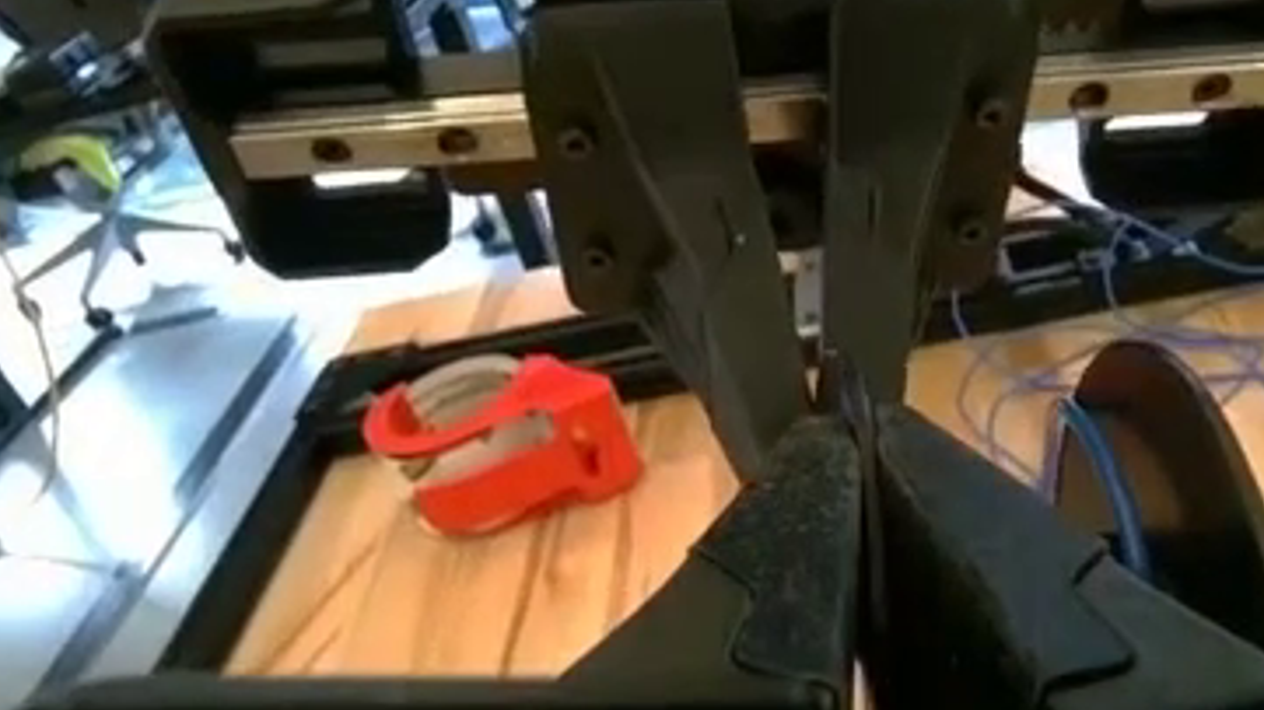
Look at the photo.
Input: Estimate how far from the lens the red tape dispenser is.
Output: 53.4 centimetres
Input: I'm wondering whether the red tape dispenser is less wide than 20 centimetres. Yes or no?
Output: yes
